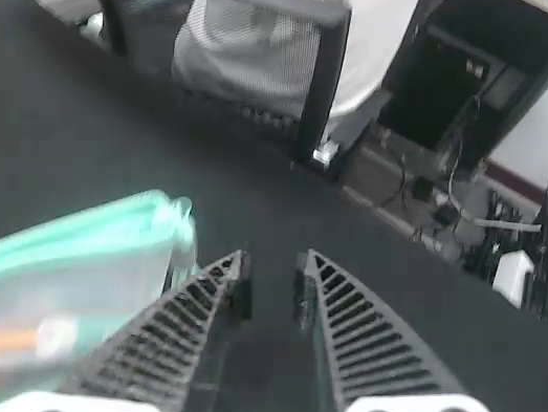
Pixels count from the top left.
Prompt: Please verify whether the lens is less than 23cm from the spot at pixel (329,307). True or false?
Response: True

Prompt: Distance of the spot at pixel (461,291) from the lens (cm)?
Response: ~51cm

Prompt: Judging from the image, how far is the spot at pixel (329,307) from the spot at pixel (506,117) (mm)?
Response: ~1617mm

